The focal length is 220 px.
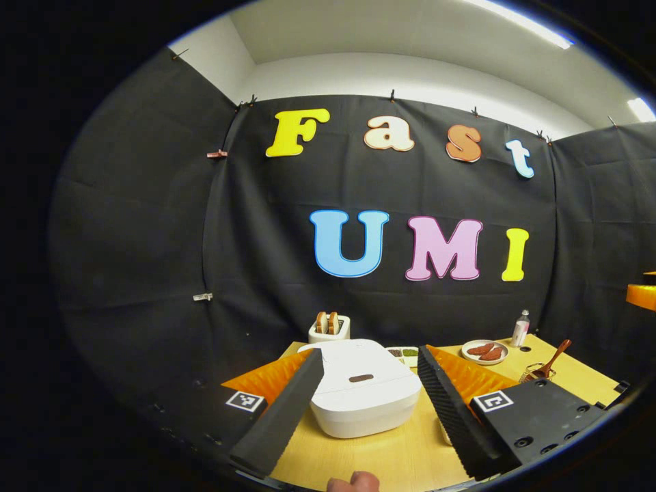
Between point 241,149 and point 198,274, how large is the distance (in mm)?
698

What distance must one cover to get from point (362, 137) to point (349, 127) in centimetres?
9.2

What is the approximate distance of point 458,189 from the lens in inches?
32.06

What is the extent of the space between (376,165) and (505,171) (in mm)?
683

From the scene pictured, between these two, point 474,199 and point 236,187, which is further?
point 236,187

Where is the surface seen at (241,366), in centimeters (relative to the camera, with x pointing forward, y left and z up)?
(88.5, 47.1, -67.2)

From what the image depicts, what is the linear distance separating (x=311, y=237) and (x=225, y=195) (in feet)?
1.592

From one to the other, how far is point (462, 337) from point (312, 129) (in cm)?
134.5

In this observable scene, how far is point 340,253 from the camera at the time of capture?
2.933 feet

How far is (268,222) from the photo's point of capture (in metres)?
0.928

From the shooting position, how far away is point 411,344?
2.768 feet

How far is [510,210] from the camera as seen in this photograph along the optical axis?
2.538ft

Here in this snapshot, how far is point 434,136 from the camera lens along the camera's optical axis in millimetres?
823

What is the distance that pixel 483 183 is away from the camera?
0.795m

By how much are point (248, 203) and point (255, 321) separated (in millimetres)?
605

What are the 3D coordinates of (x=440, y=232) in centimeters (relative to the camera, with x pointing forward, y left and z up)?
(82.9, -46.8, 6.6)

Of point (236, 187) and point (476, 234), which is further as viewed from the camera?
point (236, 187)

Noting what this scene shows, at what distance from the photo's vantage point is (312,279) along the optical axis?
0.915 meters

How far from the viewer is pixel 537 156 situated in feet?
2.380

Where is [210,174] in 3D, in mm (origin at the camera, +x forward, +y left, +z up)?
(883, 573, 377)
